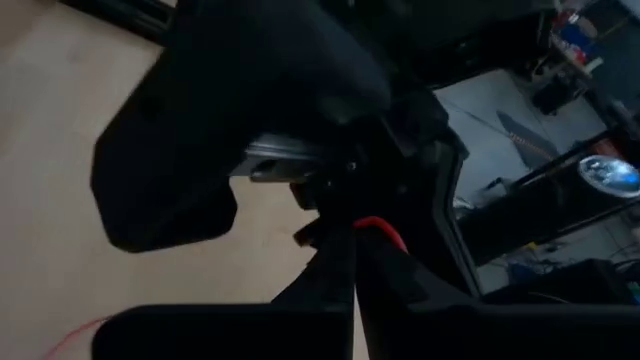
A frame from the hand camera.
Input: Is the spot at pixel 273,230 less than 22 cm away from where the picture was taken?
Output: No
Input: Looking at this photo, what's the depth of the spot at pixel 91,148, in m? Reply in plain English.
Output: From the lens, the spot at pixel 91,148 is about 0.333 m away.
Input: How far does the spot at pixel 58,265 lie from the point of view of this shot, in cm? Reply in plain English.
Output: Seen from the camera, the spot at pixel 58,265 lies at a depth of 26.9 cm.
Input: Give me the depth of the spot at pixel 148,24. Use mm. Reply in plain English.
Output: The distance from the camera to the spot at pixel 148,24 is 446 mm.
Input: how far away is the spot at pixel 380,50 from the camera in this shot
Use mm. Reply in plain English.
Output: Relative to the camera, the spot at pixel 380,50 sits at a depth of 132 mm.
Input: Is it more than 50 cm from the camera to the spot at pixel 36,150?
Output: No
